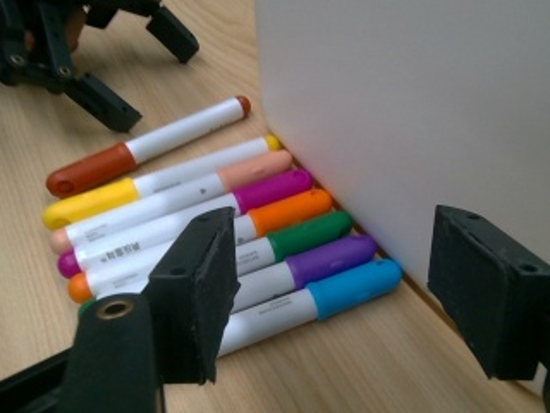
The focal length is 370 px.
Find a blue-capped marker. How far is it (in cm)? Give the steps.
Position in the image: (334, 295)
Edge pixels: (302, 290), (312, 319)
Size in pixels = sqrt((312 - 302)^2 + (319 - 290)^2) = 31 px
Real size ≈ 1.4 cm
Depth = focal length * real size / size in pixels = 370 * 1.4 / 31 = 16.7 cm
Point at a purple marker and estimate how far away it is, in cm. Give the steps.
Position in the image: (346, 253)
Edge pixels: (296, 254), (306, 282)
Size in pixels = sqrt((306 - 296)^2 + (282 - 254)^2) = 30 px
Real size ≈ 1.4 cm
Depth = focal length * real size / size in pixels = 370 * 1.4 / 30 = 17.3 cm
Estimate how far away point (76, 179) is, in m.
0.205
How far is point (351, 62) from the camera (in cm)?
14.4
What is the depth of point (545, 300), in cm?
6.7
